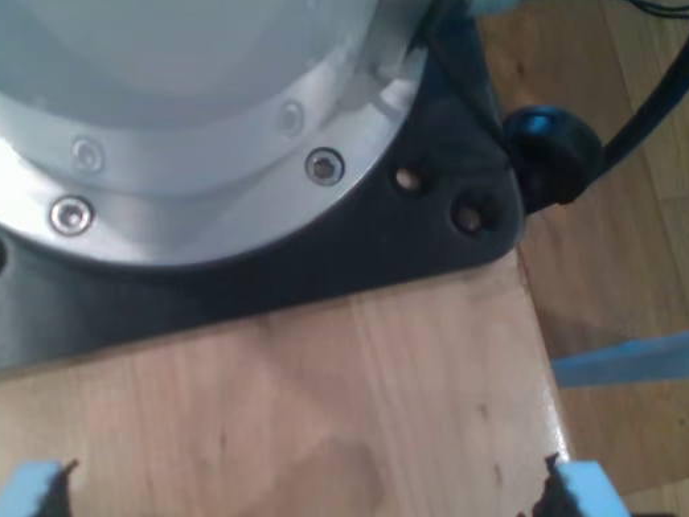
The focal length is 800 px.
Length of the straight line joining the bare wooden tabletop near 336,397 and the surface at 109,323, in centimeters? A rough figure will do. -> About 5 cm.
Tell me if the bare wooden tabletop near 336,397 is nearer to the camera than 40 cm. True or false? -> True.
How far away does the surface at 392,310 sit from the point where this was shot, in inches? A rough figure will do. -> About 7 in.
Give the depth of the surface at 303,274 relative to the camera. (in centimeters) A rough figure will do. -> About 17 cm.
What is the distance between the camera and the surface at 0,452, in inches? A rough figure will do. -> About 7 in.
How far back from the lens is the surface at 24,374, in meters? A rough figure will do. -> About 0.18 m.
